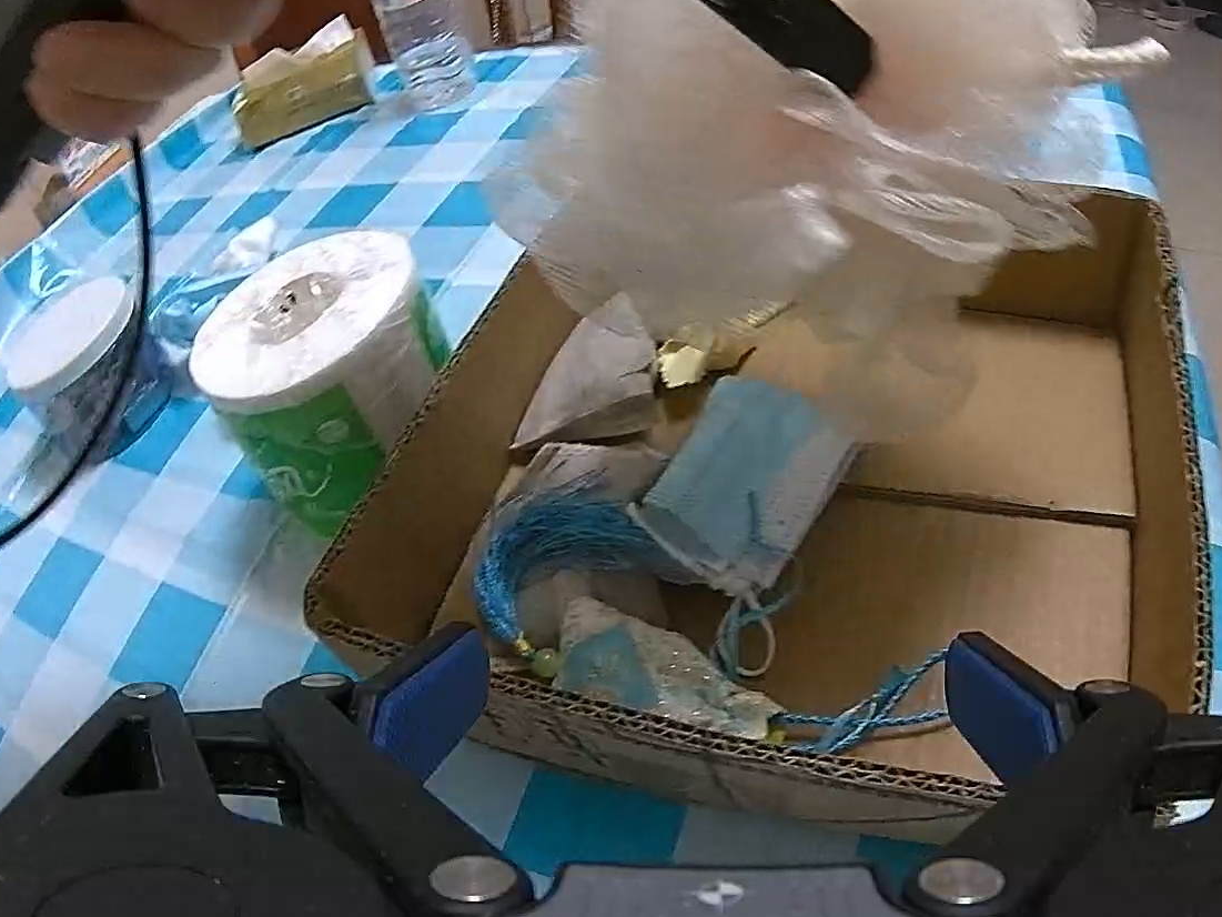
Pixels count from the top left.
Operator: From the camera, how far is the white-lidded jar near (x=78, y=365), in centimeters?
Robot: 36.2 cm
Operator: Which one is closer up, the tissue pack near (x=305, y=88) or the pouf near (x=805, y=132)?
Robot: the pouf
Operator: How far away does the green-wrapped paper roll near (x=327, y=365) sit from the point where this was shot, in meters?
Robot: 0.266 m
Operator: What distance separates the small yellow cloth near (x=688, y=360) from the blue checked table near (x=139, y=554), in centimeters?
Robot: 30.3 cm
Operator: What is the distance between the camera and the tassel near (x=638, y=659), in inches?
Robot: 9.7 in
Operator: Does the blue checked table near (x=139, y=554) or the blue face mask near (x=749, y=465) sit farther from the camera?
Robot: the blue checked table
